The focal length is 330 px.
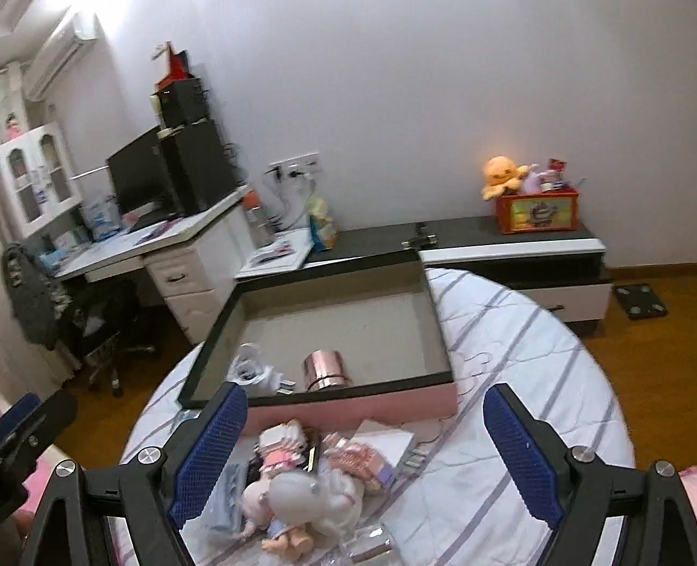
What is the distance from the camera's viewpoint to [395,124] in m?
1.247

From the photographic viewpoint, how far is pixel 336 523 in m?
0.195

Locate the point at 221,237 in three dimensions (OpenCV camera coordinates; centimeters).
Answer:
(-52.2, -19.0, 128.6)

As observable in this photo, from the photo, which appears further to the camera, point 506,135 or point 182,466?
point 506,135

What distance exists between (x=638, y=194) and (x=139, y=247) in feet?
7.352

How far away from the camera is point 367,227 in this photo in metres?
1.518

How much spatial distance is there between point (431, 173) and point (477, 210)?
26.2cm

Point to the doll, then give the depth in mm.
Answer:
[305,501], 190 mm

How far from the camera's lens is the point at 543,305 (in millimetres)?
1100

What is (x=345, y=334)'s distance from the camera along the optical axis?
0.416 m

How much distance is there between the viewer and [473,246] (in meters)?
1.147

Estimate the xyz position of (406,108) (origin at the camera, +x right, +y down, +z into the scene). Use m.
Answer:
(0.228, -0.711, 1.199)

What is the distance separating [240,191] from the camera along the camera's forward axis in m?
1.431

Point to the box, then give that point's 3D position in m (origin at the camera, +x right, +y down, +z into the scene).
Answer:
[316, 404], at (-0.029, 0.107, 0.278)

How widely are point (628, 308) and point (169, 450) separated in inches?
67.08

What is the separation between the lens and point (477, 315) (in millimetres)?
380

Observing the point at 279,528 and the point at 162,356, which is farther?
the point at 162,356

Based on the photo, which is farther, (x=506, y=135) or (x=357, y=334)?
(x=506, y=135)

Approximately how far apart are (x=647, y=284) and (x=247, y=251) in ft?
6.687
